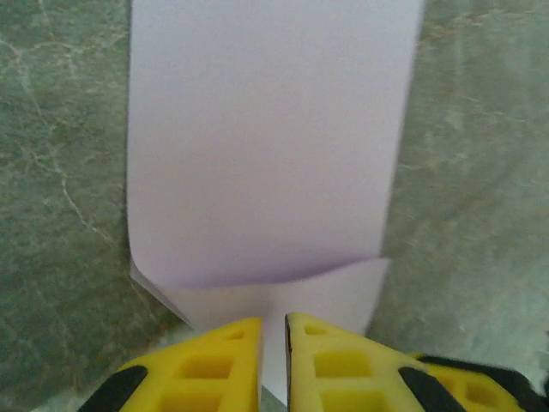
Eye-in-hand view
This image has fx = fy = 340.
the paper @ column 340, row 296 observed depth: 5.3 in.
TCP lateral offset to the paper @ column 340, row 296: 1.0 in right.
